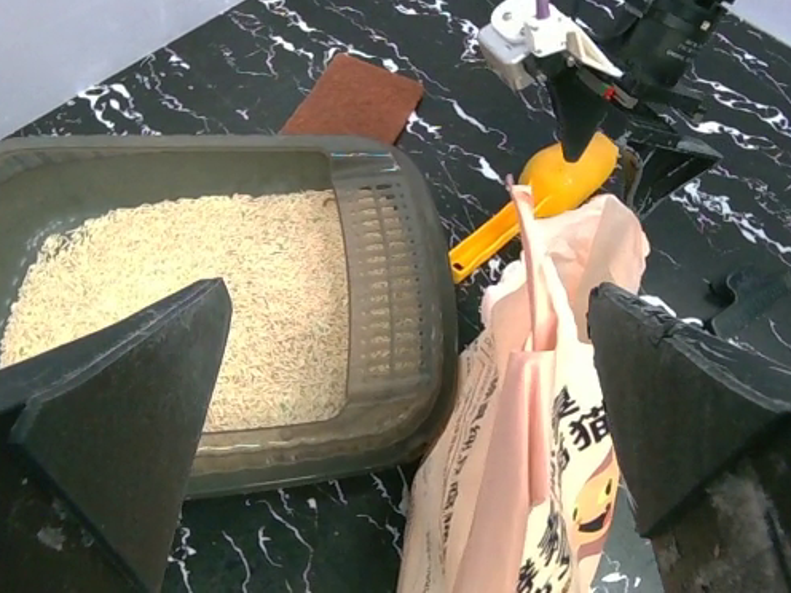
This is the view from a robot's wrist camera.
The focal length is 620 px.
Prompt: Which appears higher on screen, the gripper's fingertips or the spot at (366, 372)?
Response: the gripper's fingertips

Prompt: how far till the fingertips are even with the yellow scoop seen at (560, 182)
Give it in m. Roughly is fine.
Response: 0.29 metres

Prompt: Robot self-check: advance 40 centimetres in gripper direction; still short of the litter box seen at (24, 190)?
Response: nope

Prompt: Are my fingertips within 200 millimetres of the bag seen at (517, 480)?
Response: yep

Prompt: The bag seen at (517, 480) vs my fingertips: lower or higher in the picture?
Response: lower

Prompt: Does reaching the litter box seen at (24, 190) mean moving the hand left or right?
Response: left

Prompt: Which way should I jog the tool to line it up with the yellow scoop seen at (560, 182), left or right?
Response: right

